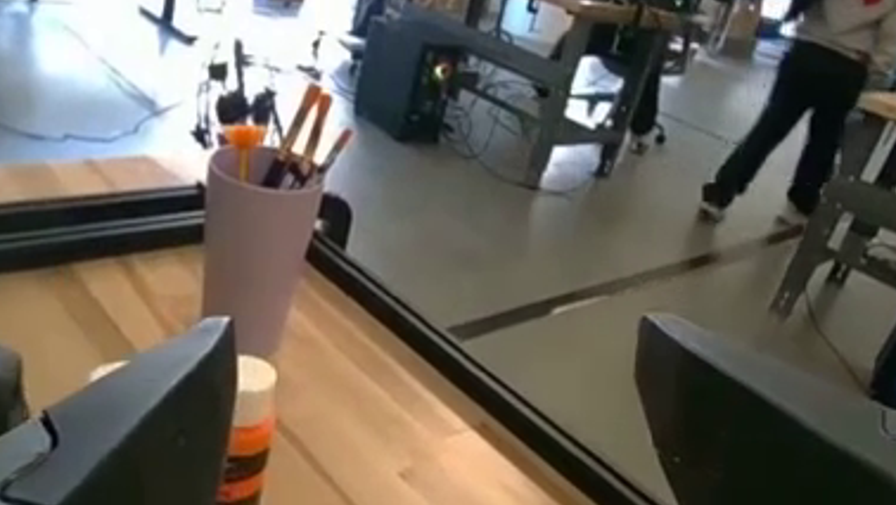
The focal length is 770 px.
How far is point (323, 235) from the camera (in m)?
0.688
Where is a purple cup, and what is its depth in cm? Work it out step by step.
Pixel: (261, 219)
Opposite edges: (206, 249), (305, 254)
Span in pixels = sqrt((305 - 206)^2 + (254 - 249)^2) = 99 px
Physical span: about 6.5 cm
Distance = focal length * physical span / span in pixels = 770 * 6.5 / 99 = 50.6 cm
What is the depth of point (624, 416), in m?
2.018
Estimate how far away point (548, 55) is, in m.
3.409
